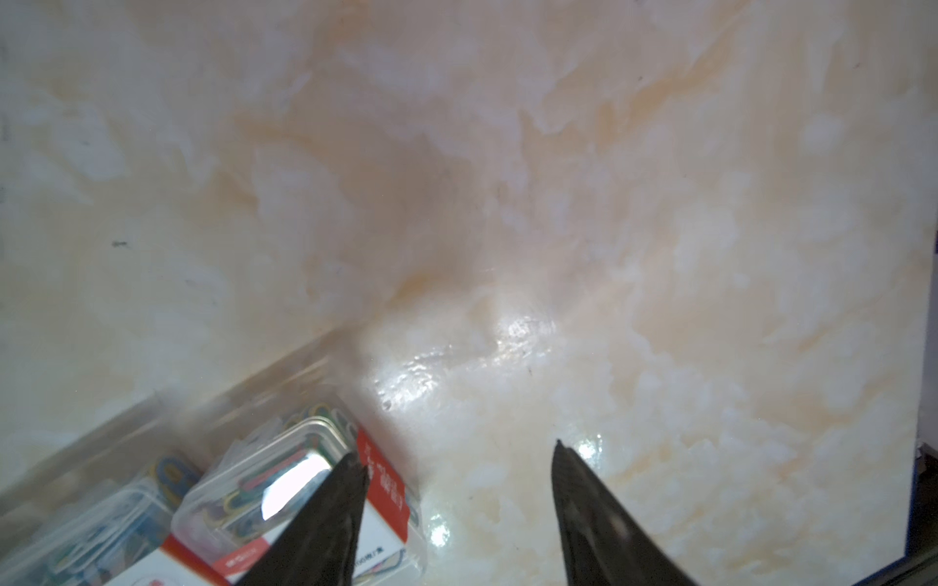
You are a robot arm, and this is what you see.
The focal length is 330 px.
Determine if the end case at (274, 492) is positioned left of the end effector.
yes
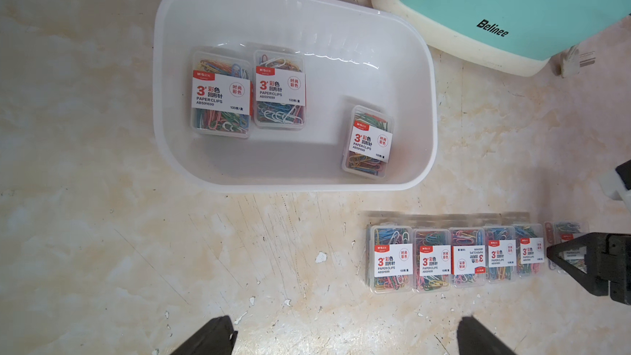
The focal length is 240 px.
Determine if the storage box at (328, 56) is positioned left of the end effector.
yes
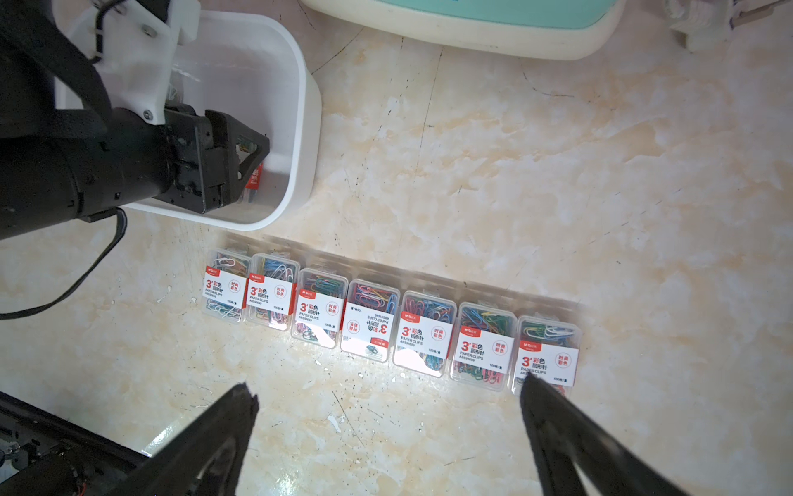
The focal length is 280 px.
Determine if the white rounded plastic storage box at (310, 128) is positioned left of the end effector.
yes
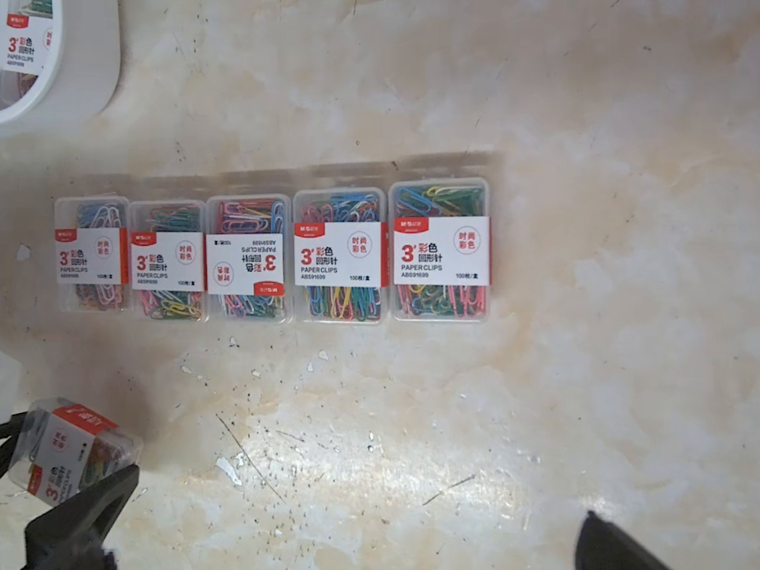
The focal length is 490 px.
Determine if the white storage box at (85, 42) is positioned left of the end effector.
yes
